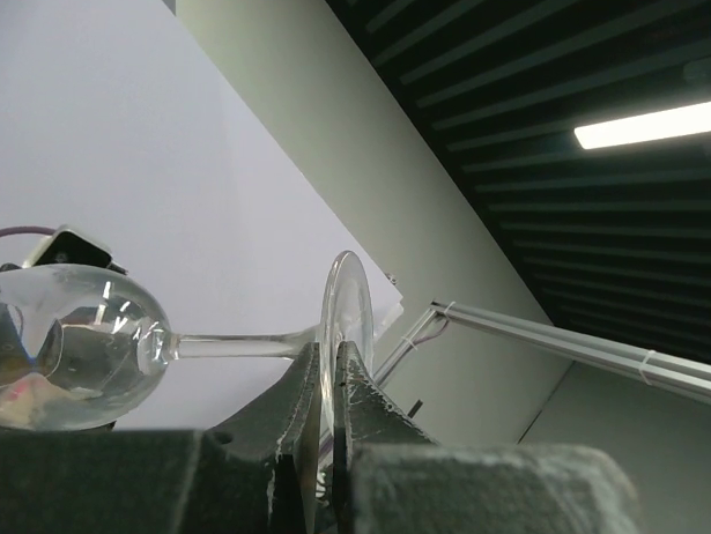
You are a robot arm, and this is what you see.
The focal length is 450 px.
1. Which object, the spot at [61, 68] or the spot at [361, 57], has more distance to the camera?
The spot at [361, 57]
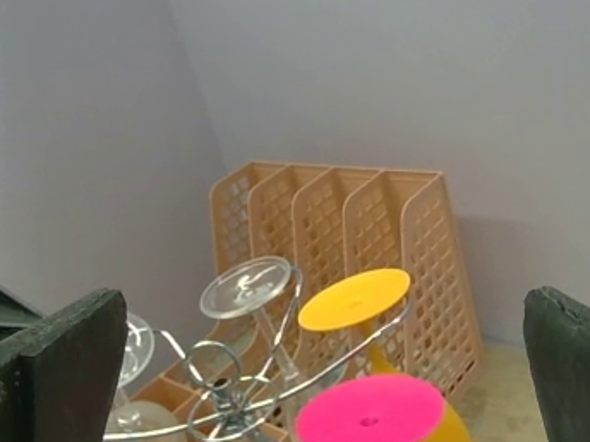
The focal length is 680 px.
2. Which object, the spot at [553, 269] or the spot at [114, 220], has more distance to the camera?
The spot at [114, 220]
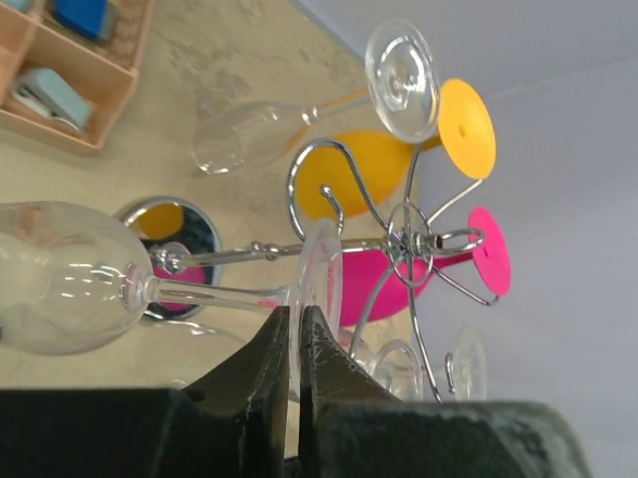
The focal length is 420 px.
3. Which object, the spot at [561, 78] or the spot at [120, 127], has more distance to the camera?
The spot at [561, 78]
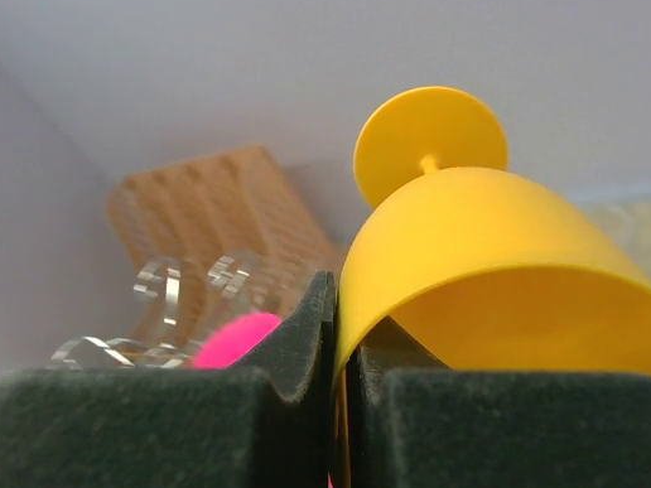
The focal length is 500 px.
4. Which object, the spot at [186, 71] or the spot at [554, 299], has more distance to the camera?
The spot at [186, 71]
